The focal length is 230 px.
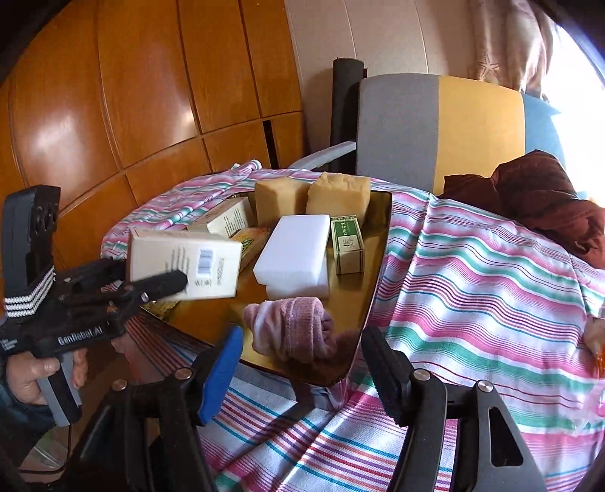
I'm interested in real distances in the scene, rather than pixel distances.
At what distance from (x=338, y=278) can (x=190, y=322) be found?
0.561 ft

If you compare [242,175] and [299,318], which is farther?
[242,175]

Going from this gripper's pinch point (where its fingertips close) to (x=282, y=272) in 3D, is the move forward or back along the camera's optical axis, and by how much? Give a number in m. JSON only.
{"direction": "forward", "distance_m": 0.075}

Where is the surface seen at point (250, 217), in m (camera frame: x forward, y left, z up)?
(0.363, 0.082, 0.078)

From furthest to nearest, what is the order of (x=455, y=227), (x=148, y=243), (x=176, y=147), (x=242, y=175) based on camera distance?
(x=176, y=147) → (x=242, y=175) → (x=455, y=227) → (x=148, y=243)

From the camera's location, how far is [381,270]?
0.18 m

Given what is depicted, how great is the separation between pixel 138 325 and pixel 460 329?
358mm

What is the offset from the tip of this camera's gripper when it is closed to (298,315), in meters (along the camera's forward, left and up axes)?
(0.019, 0.003, 0.004)

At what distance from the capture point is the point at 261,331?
0.15 metres

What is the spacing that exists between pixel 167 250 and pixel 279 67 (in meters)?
1.42

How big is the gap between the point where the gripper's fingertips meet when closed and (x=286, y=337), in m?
0.02

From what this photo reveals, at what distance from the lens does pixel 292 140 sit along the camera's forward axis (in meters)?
1.27

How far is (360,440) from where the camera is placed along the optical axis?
119 mm

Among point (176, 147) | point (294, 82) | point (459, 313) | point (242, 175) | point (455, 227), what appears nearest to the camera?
point (459, 313)

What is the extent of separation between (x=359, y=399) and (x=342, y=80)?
4.196 feet

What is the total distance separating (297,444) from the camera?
126 millimetres

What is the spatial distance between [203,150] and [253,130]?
12.45 inches

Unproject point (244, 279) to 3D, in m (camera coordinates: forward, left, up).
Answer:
(0.276, 0.069, -0.016)

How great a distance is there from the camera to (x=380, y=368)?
8.5cm

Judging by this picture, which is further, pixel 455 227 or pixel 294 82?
pixel 294 82

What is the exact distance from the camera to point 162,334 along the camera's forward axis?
22.1 centimetres

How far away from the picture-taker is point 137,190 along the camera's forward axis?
704 millimetres

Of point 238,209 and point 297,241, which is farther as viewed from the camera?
point 238,209

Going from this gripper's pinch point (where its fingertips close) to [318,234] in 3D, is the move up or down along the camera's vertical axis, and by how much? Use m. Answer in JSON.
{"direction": "up", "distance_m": 0.069}

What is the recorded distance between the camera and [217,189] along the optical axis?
1.991 feet

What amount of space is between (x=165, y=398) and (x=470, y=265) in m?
0.31

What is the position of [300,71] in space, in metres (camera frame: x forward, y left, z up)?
(1.094, 0.007, 1.231)
